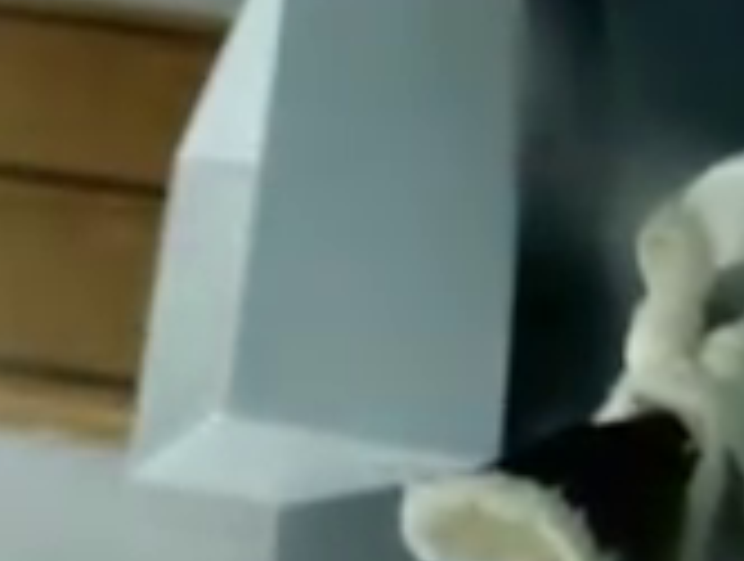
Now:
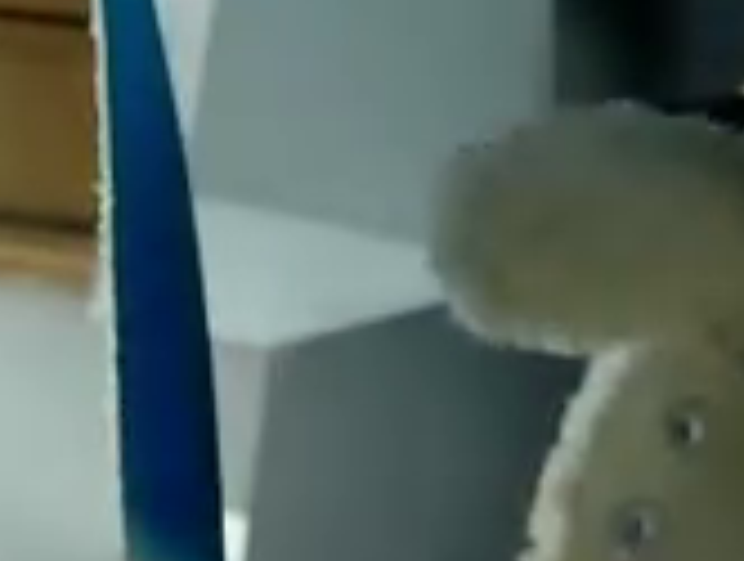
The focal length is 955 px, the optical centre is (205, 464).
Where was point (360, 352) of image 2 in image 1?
[351, 516]
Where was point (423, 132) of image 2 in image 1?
[410, 352]
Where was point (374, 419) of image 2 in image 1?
out of view
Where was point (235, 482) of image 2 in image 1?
out of view
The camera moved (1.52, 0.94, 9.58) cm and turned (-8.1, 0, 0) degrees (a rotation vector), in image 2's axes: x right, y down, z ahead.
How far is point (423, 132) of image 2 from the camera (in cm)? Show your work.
Match in image 1: (410, 352)
Lens distortion: too large to triangulate
Depth ≈ 33.8 cm
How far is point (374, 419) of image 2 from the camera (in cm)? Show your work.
Match in image 1: out of view, so can't triangulate
Depth ≈ 50.2 cm
